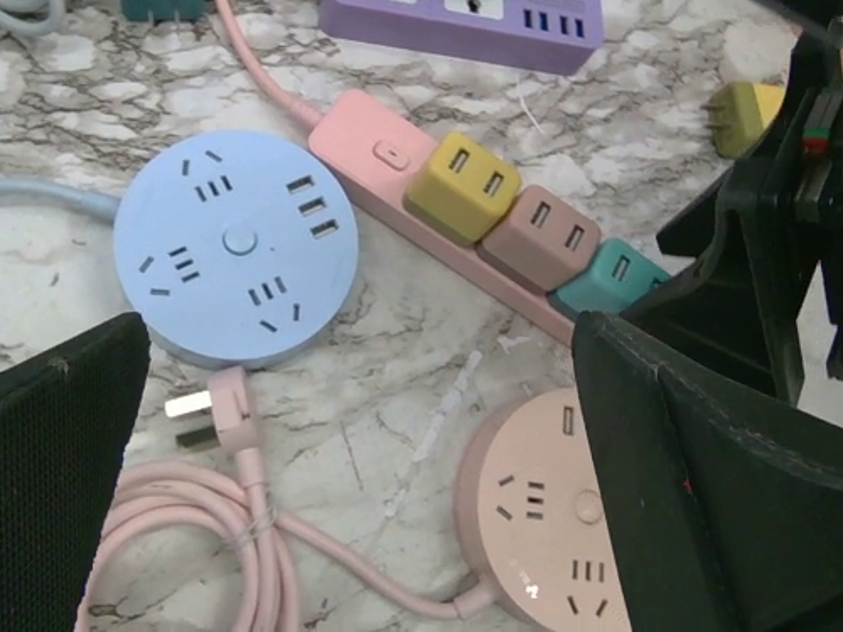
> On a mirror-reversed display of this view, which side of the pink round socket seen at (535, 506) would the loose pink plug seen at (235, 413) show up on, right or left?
right
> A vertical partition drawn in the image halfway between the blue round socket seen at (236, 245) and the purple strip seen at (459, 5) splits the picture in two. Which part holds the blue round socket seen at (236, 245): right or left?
left
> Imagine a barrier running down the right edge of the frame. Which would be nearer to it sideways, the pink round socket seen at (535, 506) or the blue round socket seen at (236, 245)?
the pink round socket
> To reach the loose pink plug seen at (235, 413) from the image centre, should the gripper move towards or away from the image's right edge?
away from
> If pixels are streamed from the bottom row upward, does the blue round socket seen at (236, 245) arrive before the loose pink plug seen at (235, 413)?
no
